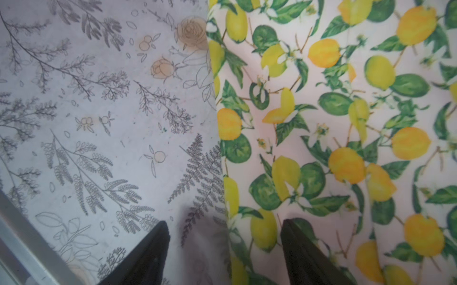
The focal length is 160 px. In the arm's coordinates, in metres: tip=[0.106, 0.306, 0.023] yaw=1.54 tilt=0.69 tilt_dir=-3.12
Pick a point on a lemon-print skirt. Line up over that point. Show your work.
Lemon-print skirt: pixel (335, 78)
Spot straight below the gripper: (227, 227)
Offset right in the picture ≈ 0.079 m
Offset up in the picture ≈ 0.095 m
Picture right, in the arm's axes = (cos(yaw), sin(yaw)) = (cos(1.54), sin(1.54)) = (0.031, 1.000)
Picture up, in the arm's axes = (-sin(yaw), cos(yaw)) = (-1.000, 0.031)
Move = offset right × picture right + offset up × picture up = 0.079 × (0.031, 1.000) + 0.095 × (-1.000, 0.031) = (-0.093, 0.082) m
New position = tip + move = (0.106, 0.306) + (-0.093, 0.082) = (0.013, 0.388) m
Length of the move = √((-0.093)² + 0.082²) = 0.124 m
Lined up already (within 0.02 m)? 0.124 ≥ 0.02, so no
